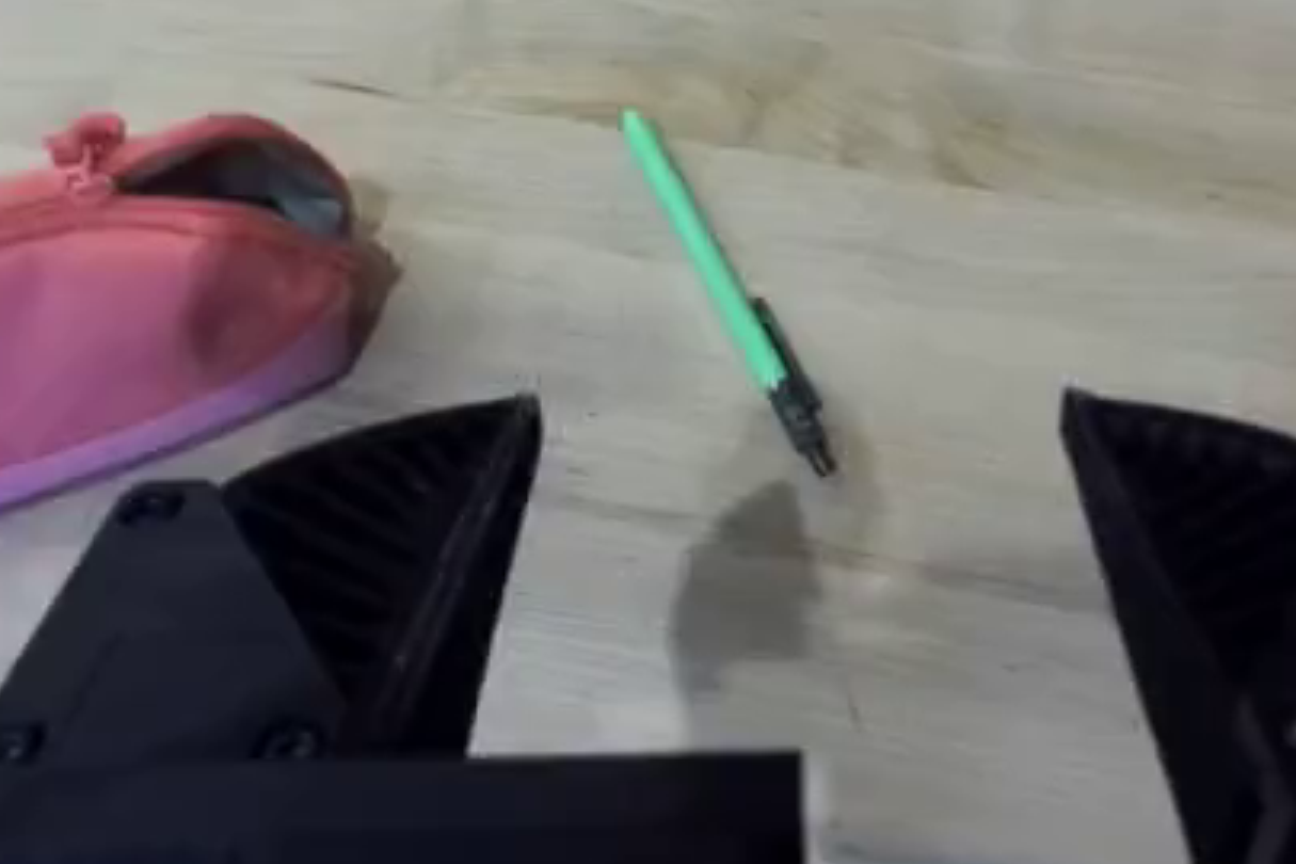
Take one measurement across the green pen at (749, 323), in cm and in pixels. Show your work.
Real size ≈ 14.5 cm
Edges: (631, 110), (832, 471)
Apparent size = √((832 - 631)² + (471 - 110)²) = 413 px
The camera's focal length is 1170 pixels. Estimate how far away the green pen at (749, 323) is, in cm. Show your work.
Distance from the camera = focal length × real size / apparent size = 1170 × 14.5 / 413 = 41.1 cm
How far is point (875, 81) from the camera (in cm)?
42.1
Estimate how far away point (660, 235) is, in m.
0.41
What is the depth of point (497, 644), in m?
0.38
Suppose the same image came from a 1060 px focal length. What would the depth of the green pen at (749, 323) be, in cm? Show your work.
Distance from the camera = focal length × real size / apparent size = 1060 × 14.5 / 413 = 37.2 cm
